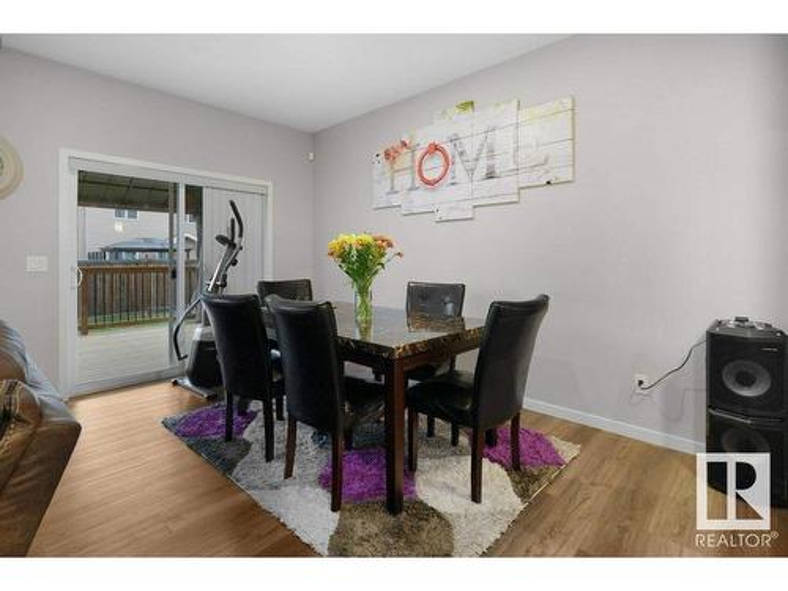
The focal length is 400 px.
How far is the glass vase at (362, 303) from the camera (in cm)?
231.8
